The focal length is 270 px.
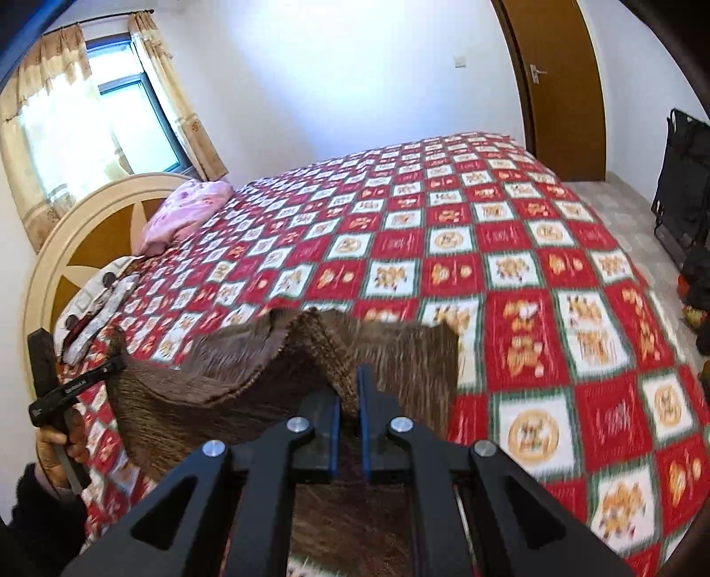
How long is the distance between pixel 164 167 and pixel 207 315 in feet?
5.86

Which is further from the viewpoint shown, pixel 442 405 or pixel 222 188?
pixel 222 188

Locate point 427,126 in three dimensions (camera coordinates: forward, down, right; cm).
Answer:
(169.8, -134.9, 60.8)

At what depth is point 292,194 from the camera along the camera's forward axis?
38.07 inches

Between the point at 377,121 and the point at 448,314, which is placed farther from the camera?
the point at 377,121

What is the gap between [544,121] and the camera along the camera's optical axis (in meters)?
1.30

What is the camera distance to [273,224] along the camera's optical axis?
31.04 inches

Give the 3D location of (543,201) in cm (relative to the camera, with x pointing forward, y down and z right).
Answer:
(44.0, -21.7, 41.6)

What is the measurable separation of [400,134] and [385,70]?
0.55 meters

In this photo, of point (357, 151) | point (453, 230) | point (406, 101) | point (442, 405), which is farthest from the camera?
point (357, 151)

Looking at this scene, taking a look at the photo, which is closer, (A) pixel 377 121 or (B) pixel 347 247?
(B) pixel 347 247

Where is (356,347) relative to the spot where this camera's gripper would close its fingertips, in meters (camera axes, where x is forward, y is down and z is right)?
(0.205, 0.017, 0.010)

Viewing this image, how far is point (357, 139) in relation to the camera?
1.88 m

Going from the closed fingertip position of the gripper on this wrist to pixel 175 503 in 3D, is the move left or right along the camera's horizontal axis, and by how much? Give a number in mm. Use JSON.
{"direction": "left", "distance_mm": 45}

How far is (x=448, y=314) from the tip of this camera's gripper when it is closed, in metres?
0.24

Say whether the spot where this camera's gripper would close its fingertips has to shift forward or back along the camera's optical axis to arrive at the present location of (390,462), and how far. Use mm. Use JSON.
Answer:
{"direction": "back", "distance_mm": 65}

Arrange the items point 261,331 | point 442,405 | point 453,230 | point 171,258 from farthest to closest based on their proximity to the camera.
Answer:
point 171,258 > point 453,230 > point 261,331 > point 442,405

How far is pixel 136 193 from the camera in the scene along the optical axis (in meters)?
1.18

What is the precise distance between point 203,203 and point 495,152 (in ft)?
4.51

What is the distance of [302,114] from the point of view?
1.78 m

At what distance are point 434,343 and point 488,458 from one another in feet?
0.80

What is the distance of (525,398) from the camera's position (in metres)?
0.22

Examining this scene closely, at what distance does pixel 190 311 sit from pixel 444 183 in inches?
28.20

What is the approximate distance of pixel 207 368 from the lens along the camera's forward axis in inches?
15.22

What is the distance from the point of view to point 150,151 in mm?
1365

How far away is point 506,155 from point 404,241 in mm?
565

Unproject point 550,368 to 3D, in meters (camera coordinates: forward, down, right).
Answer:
(0.224, 0.068, 0.214)
